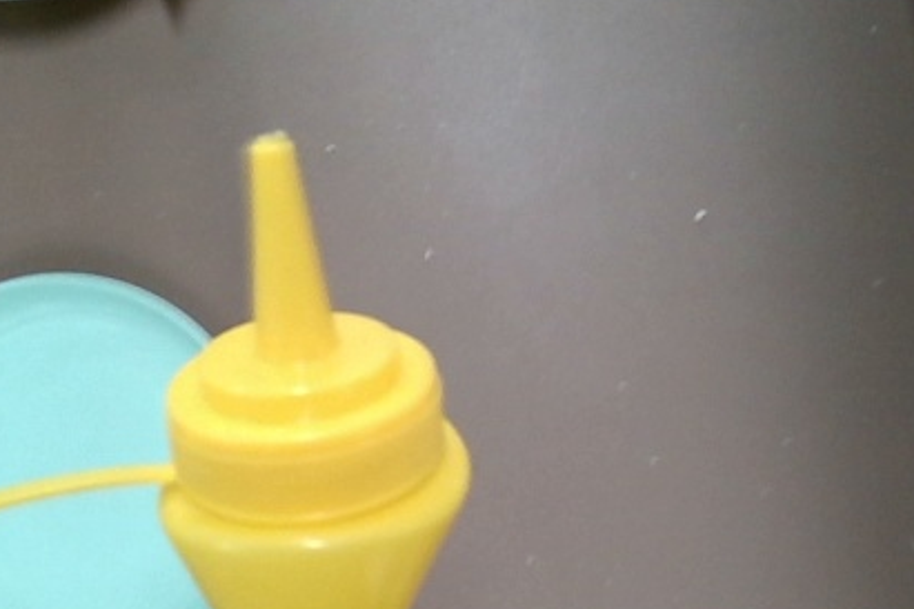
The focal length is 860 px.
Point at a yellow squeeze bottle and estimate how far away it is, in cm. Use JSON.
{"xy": [314, 503], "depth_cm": 10.9}
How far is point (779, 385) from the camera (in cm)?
38.9
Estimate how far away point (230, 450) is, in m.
0.108
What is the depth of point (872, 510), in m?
0.385
